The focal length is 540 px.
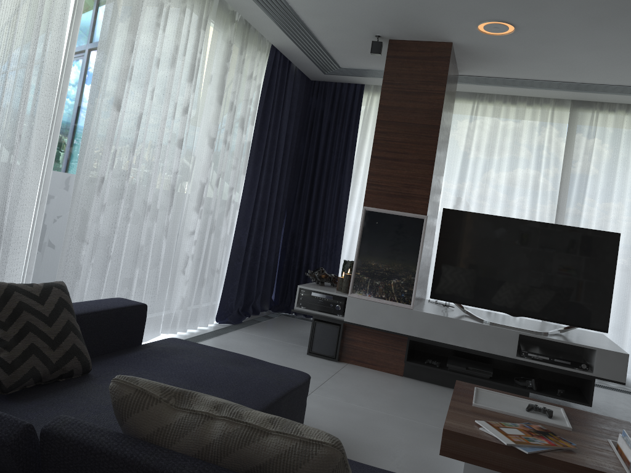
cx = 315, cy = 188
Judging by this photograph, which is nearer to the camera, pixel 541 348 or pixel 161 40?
pixel 161 40

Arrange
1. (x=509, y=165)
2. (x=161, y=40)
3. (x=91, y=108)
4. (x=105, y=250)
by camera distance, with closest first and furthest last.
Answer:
1. (x=91, y=108)
2. (x=105, y=250)
3. (x=161, y=40)
4. (x=509, y=165)

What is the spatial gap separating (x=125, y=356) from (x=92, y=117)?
1343 millimetres

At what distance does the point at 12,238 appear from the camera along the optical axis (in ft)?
8.85

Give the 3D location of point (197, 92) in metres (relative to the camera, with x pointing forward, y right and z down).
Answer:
(3.98, -0.86, -0.70)

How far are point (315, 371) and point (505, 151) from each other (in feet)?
9.84

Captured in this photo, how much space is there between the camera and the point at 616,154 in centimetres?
504

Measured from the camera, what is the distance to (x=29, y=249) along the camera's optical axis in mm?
2895

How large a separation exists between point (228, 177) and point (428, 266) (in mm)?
1874

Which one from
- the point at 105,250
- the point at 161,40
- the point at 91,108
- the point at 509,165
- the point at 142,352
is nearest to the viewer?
the point at 142,352

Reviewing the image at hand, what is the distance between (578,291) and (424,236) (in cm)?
113

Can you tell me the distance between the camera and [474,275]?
4.09 metres

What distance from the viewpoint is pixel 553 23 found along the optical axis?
3.55 meters

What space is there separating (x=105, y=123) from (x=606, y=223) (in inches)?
172

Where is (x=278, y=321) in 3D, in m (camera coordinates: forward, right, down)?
(5.35, -0.37, 1.31)

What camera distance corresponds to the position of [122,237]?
11.2ft

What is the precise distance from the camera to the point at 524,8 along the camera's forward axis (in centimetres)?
340

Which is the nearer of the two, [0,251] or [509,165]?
[0,251]

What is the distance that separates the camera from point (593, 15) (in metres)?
3.34

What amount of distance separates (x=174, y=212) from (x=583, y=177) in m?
3.72

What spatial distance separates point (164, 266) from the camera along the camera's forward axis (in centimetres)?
390

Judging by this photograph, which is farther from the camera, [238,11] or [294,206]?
[294,206]

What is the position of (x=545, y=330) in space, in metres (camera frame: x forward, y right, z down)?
(4.04, 1.70, 1.06)
